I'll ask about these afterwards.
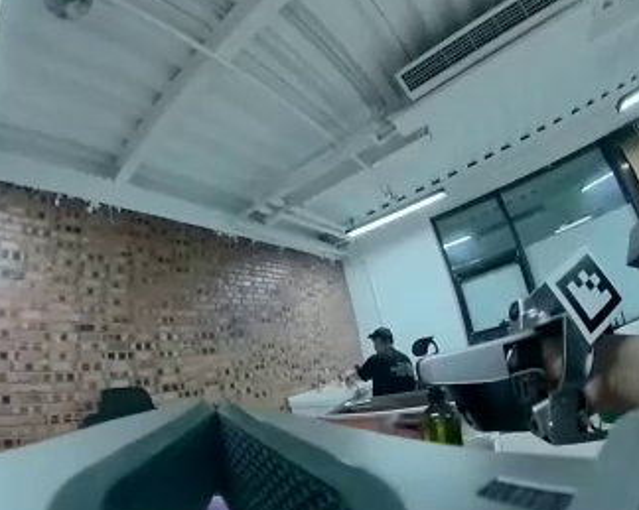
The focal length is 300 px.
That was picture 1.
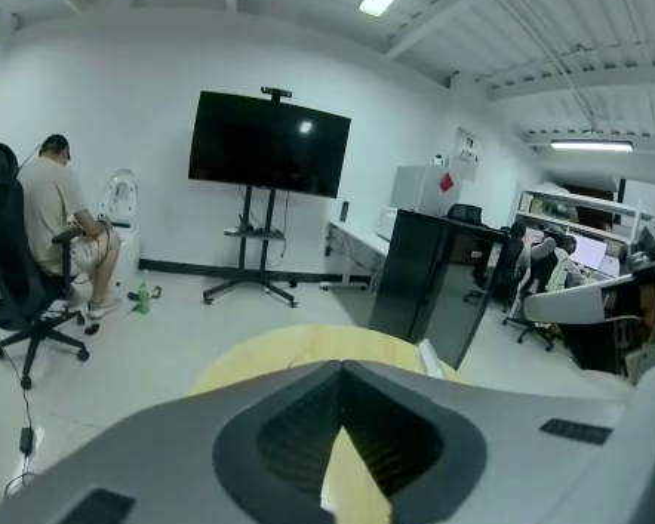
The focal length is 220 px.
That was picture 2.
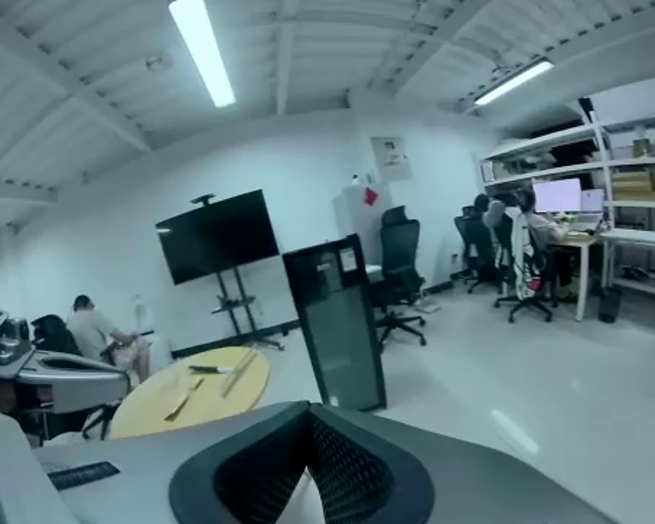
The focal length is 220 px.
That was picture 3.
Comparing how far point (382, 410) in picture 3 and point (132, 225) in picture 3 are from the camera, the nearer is point (382, 410) in picture 3.
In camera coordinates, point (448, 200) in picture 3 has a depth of 5.1 m.
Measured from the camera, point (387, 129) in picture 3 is 4.8 m away.
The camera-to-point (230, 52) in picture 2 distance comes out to 2.7 m.
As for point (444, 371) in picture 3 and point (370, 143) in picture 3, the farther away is point (370, 143) in picture 3.
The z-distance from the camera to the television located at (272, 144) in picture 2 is 2.7 m.
